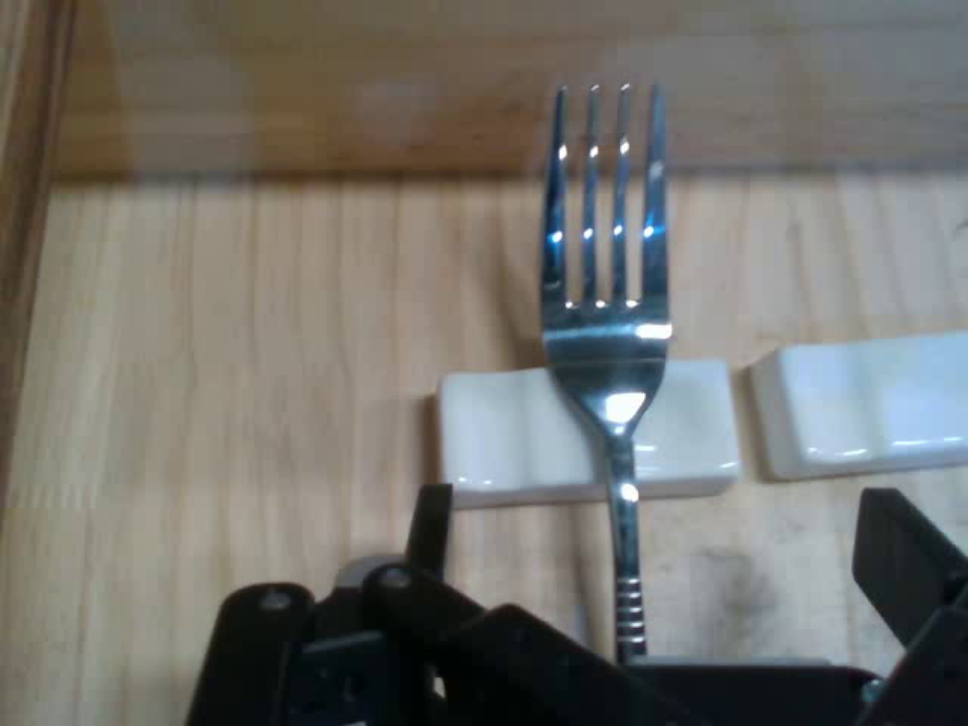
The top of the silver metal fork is 4 cm above the table.
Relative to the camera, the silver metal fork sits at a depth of 23 cm.
